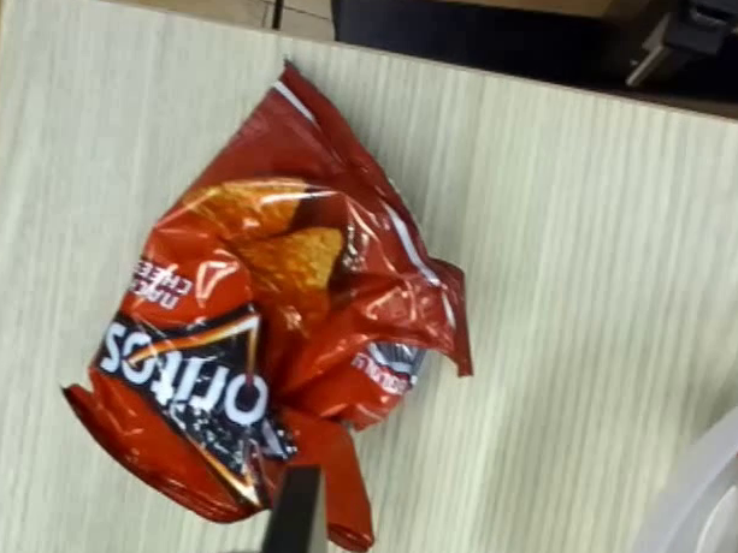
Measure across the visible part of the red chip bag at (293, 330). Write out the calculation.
True span ≈ 12.1 cm
Edge pixels: (191, 508), (383, 173)
Span in pixels = √((383 - 191)² + (508 - 173)²) = 386 px
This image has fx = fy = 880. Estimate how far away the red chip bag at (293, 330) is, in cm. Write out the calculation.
Depth = focal length · true span / span in pixels = 880 · 12.1 / 386 = 27.6 cm
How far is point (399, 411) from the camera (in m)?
0.327
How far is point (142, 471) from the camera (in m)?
0.284
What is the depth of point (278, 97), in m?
0.290
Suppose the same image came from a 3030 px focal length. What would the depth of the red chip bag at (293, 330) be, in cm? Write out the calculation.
Depth = focal length · true span / span in pixels = 3030 · 12.1 / 386 = 95.0 cm
